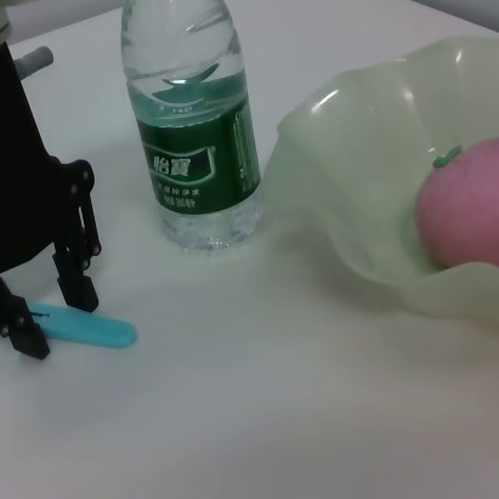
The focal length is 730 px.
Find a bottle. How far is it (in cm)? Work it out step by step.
Location: (183, 68)
Opposite edges: (131, 101), (245, 78)
Size in pixels = sqrt((245 - 131)^2 + (101 - 78)^2) = 116 px
True size: about 5.7 cm
Distance from the camera = focal length * true size / size in pixels = 730 * 5.7 / 116 = 35.9 cm
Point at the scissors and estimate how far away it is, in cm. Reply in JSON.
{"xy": [62, 323], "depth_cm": 36.8}
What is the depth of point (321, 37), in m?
0.601
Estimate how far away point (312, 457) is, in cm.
28.5
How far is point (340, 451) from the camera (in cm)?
28.5
